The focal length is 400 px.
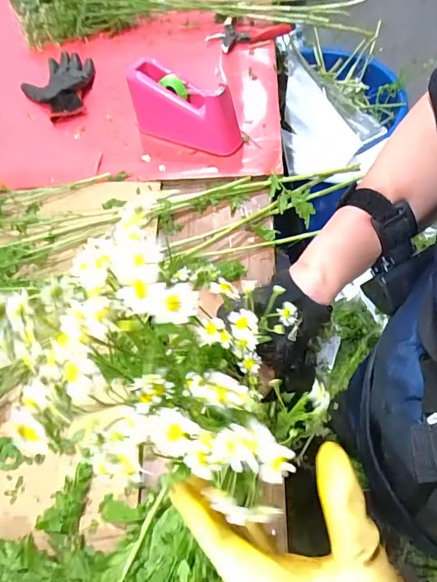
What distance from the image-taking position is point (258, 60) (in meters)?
0.90

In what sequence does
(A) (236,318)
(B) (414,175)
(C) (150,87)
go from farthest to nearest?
(C) (150,87) → (B) (414,175) → (A) (236,318)

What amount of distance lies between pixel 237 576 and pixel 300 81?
1.09m

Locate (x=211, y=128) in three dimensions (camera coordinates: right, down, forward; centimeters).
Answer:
(-0.7, -28.0, 71.4)

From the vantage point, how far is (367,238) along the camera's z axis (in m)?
0.32

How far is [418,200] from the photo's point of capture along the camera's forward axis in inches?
12.45

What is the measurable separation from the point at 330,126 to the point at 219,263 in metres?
0.64

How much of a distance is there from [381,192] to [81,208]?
21.68 inches

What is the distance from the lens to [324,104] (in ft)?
3.39

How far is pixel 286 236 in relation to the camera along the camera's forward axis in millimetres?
642

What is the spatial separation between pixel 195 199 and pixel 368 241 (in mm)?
415

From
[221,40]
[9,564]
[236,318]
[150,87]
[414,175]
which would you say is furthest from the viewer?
[221,40]

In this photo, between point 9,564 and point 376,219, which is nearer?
point 376,219

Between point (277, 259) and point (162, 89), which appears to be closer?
point (277, 259)

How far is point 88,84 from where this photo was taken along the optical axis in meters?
0.90

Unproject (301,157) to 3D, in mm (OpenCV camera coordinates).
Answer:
(221, -347, 1043)

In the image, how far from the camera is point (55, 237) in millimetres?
683

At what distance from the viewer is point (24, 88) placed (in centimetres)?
92.4

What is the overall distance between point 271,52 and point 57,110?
17.84 inches

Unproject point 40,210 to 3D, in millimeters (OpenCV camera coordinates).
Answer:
(-294, -135, 734)

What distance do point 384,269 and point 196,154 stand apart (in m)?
0.50

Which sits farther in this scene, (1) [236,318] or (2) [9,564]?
(2) [9,564]

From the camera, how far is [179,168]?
0.74 meters
